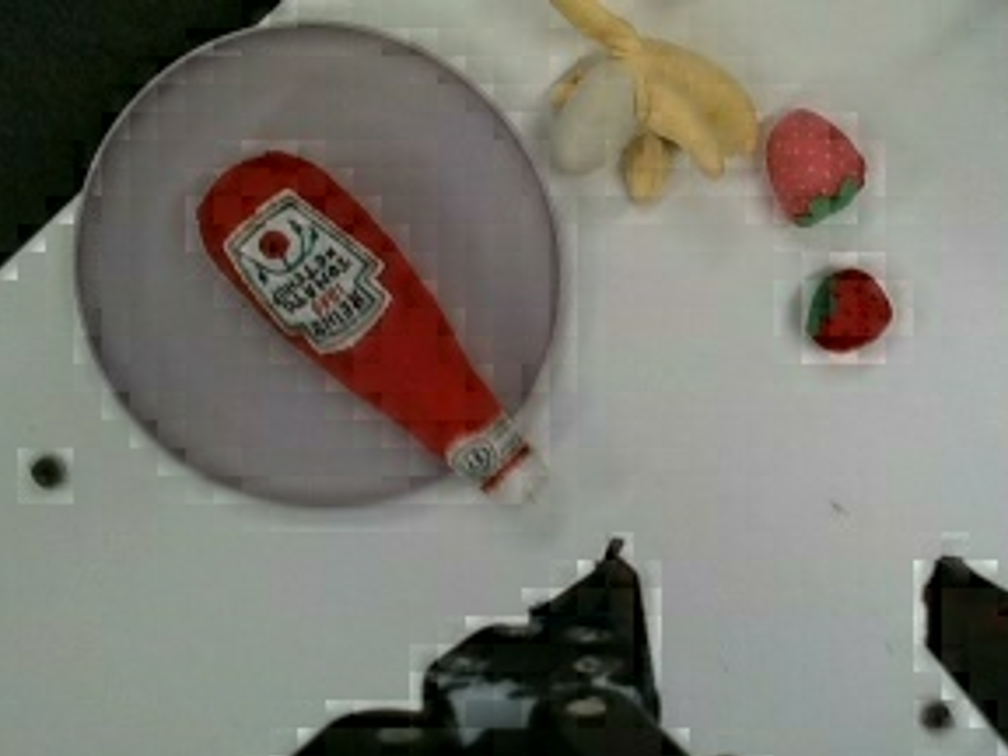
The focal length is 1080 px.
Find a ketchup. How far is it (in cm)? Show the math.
Position in the image: (362, 316)
Endpoints: (225, 173), (537, 485)
Size in pixels = sqrt((537 - 225)^2 + (485 - 173)^2) = 441 px
True size ≈ 20.9 cm
Distance = focal length * true size / size in pixels = 1080 * 20.9 / 441 = 51.2 cm
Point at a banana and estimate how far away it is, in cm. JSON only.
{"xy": [663, 106], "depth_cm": 52.4}
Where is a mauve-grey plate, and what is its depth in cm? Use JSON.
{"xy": [173, 194], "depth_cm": 50.5}
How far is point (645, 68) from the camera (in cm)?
52.2
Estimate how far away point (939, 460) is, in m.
0.572
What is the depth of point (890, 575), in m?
0.568
